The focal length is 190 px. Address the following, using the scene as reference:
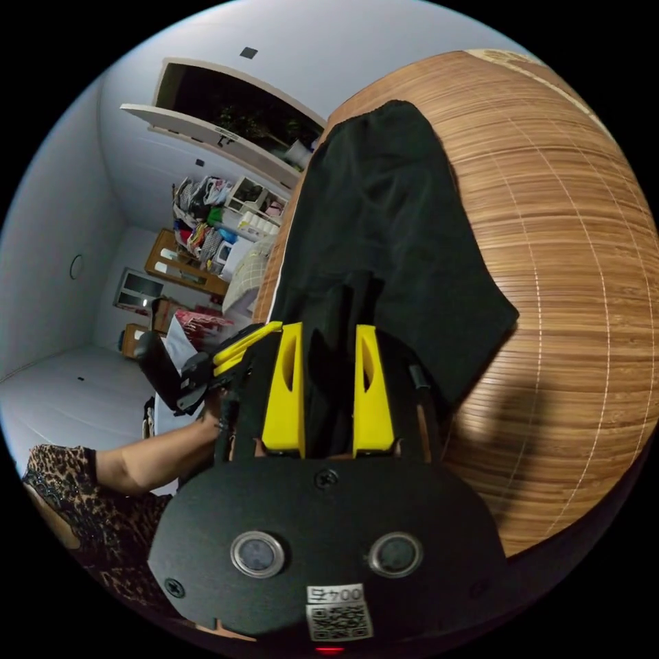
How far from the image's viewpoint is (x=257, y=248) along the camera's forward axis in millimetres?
1012

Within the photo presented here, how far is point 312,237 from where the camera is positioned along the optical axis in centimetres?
32.7

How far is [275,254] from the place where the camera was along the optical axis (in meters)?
0.519

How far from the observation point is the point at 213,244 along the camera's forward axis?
2.305 metres

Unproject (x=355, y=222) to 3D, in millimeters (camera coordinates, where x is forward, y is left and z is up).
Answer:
(254, -36, 164)

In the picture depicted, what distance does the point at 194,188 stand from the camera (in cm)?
188.6

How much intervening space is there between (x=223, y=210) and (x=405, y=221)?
10.031 feet

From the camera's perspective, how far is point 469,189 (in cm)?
15.2

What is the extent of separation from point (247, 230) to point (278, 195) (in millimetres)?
703

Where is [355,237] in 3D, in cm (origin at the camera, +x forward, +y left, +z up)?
(25.1, -3.4, 13.7)

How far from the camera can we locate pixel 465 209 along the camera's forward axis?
0.512 ft

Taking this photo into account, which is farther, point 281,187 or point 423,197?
point 281,187

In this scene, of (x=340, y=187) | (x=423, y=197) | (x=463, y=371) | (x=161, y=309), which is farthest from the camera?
(x=161, y=309)

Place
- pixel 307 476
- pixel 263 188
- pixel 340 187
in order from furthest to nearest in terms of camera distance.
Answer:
pixel 263 188 > pixel 340 187 > pixel 307 476

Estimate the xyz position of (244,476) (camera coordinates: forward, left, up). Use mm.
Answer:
(44, 26, -42)

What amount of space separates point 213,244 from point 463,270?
3086 millimetres

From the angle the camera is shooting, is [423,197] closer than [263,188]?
Yes

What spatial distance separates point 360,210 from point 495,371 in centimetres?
26.3

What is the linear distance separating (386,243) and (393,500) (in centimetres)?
23.5

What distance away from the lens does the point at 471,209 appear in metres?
0.151

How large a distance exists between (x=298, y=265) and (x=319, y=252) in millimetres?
58

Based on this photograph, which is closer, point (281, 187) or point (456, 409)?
point (456, 409)

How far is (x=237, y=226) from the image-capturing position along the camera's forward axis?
92.48 inches
